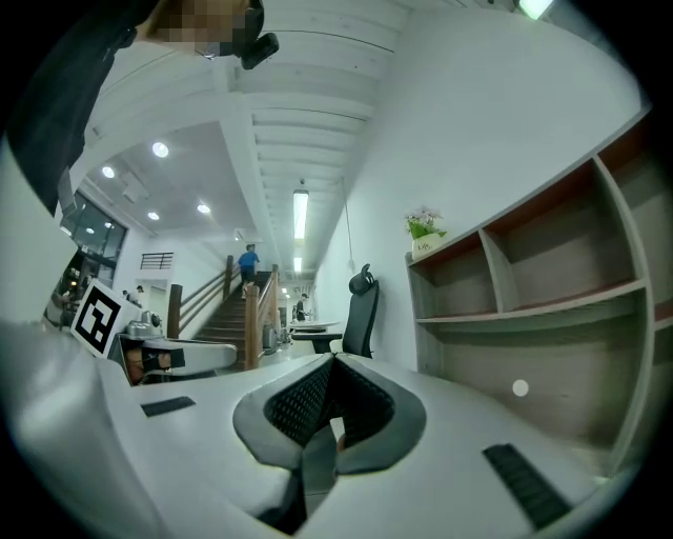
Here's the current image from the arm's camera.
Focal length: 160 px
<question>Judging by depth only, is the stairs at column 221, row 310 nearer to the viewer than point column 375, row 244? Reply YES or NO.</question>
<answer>NO</answer>
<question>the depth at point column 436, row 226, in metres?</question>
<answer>0.563</answer>
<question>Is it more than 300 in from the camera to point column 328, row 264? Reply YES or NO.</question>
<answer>NO</answer>
